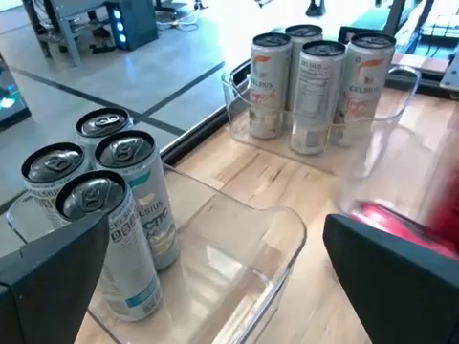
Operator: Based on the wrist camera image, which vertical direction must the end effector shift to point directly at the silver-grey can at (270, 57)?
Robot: up
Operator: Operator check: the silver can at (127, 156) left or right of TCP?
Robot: left
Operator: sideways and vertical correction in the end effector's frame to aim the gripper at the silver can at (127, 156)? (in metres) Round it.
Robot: left by 0.07 m and down by 0.02 m
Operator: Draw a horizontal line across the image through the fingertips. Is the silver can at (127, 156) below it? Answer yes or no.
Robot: no
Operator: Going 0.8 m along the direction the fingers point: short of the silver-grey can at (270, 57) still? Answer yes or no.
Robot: no
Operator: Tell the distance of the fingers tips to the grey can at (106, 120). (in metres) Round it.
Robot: 0.24 m
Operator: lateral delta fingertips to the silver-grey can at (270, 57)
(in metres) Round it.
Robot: right by 0.10 m
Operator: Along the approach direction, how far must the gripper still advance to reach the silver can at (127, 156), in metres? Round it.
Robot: 0.17 m
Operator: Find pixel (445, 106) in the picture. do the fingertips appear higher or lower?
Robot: lower
